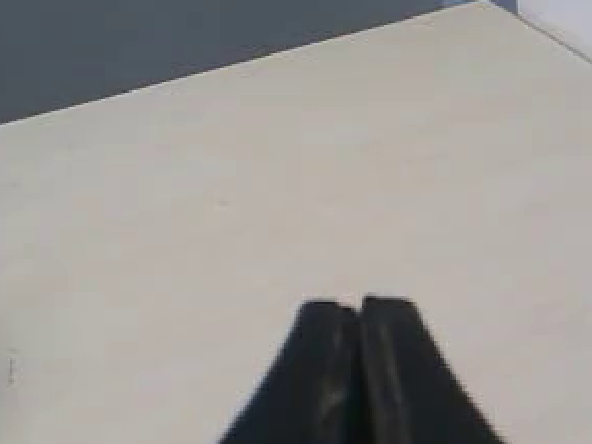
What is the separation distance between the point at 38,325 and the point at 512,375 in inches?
8.68

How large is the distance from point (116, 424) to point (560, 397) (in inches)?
6.87

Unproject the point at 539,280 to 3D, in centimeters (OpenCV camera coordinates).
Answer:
(10.8, 2.6, 44.9)

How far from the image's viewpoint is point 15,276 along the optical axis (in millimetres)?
526

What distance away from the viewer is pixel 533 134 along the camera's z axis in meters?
0.555

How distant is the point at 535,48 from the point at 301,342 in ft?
1.897

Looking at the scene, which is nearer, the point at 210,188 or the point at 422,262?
the point at 422,262

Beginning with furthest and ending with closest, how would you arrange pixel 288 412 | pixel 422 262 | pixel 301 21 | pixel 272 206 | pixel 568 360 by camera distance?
pixel 301 21 → pixel 272 206 → pixel 422 262 → pixel 568 360 → pixel 288 412

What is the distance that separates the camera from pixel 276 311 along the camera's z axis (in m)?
0.465

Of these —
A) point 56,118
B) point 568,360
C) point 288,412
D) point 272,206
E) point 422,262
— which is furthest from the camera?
point 56,118

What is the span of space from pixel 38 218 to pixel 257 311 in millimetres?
167

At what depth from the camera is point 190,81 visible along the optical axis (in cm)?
69.4

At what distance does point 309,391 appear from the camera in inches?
3.75

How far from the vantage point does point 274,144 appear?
59.6 centimetres

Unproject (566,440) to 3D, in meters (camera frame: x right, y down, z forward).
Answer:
(0.097, 0.078, 0.372)

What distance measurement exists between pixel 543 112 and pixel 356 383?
0.501m

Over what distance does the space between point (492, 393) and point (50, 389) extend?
185mm

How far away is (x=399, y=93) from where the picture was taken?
62.4 cm

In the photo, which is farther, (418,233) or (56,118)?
(56,118)

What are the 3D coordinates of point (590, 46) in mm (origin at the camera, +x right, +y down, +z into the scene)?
(187, -111, 625)

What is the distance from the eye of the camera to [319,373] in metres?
0.099

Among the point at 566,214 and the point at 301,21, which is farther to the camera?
the point at 301,21

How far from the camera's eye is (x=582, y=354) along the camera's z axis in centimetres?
40.7
